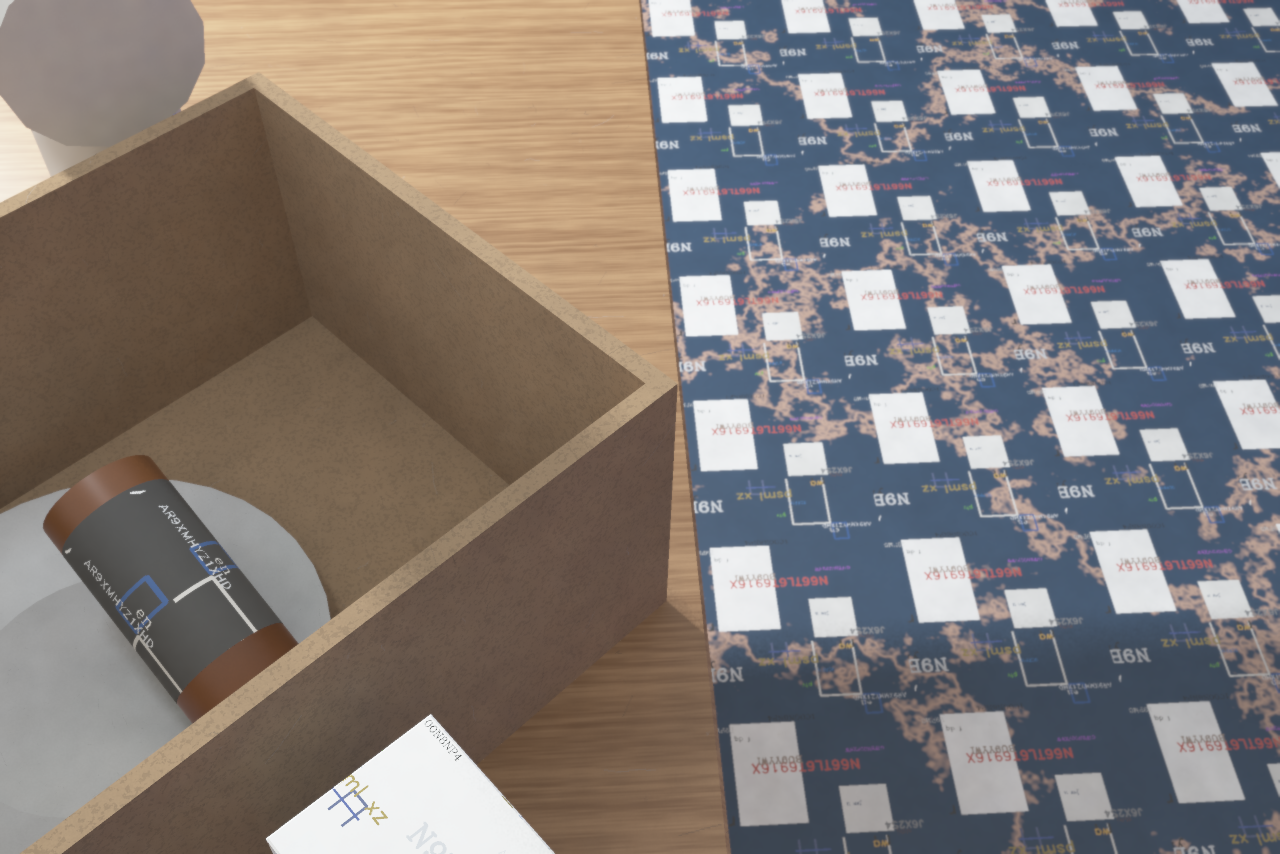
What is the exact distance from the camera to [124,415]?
0.746 m

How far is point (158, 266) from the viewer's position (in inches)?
27.68

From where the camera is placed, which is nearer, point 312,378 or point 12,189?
point 312,378

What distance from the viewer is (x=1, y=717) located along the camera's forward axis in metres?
0.637

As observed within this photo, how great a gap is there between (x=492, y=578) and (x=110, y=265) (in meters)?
0.291

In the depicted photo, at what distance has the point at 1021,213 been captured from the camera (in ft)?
6.070

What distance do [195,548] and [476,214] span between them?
13.83 inches

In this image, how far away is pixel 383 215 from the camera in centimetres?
65.5

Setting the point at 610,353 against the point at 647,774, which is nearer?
the point at 610,353

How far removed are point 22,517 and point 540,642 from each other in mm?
292

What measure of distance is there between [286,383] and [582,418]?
23.9 centimetres

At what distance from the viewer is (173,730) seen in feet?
2.078

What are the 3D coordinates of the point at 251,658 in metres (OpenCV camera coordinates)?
(-0.168, 0.100, 0.580)

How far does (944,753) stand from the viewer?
4.388 feet

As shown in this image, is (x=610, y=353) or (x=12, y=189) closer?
(x=610, y=353)

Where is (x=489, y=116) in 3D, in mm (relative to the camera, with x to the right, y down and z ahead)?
(-106, -218, 941)

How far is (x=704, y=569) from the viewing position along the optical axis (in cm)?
147.3
